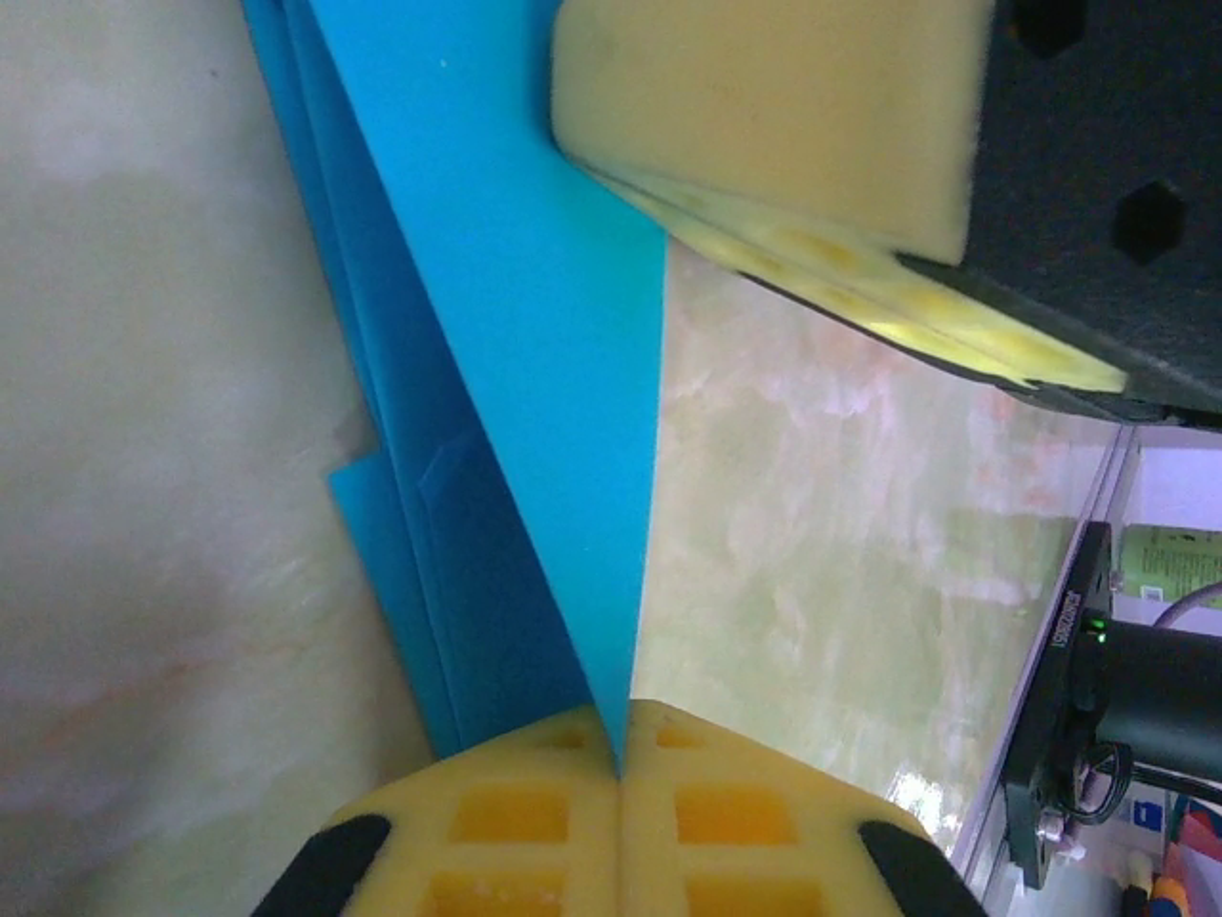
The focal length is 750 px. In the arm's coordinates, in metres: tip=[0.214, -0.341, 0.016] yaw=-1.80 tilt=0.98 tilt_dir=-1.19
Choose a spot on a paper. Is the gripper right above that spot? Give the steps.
Paper: at (497, 287)
Going straight down, the gripper lands at: (583, 682)
Gap right in the image ≈ -0.027 m
Gap up in the image ≈ 0.046 m
Image right, in the arm's axes = (cos(yaw), sin(yaw)) = (cos(-1.80), sin(-1.80)) = (-0.227, -0.974)
Image up, in the arm's axes = (-sin(yaw), cos(yaw)) = (0.974, -0.227)
Move = gap right × image right + gap up × image up = -0.027 × (-0.227, -0.974) + 0.046 × (0.974, -0.227) = (0.051, 0.016) m
New position = tip + move = (0.214, -0.341) + (0.051, 0.016) = (0.265, -0.325) m
Length of the move = √(0.051² + 0.016²) = 0.053 m
Lined up (within 0.02 m)? 0.053 ≥ 0.02, so no
